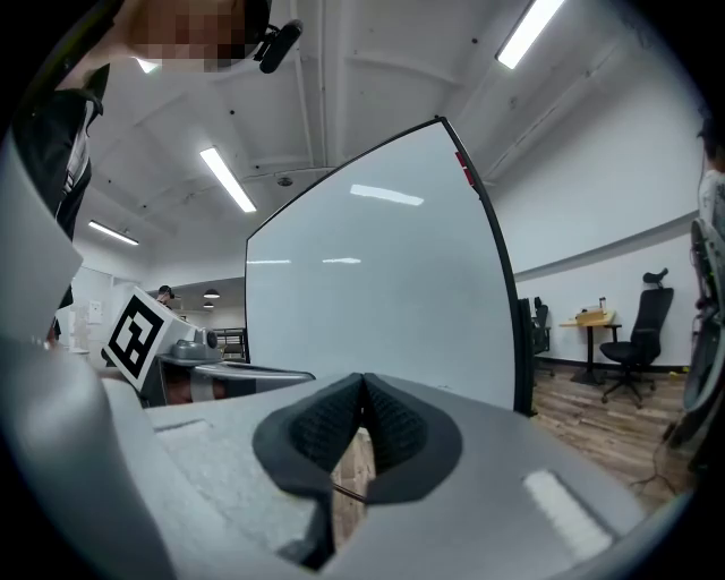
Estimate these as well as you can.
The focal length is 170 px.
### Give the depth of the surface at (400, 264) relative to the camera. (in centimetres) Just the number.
43.3

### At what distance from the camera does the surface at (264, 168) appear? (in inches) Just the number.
91.3

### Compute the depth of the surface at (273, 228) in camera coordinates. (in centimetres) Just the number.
80.7

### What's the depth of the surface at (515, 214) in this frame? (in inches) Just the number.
85.3

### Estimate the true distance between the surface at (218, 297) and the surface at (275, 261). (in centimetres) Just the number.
415.8

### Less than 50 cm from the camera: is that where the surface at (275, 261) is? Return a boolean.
false

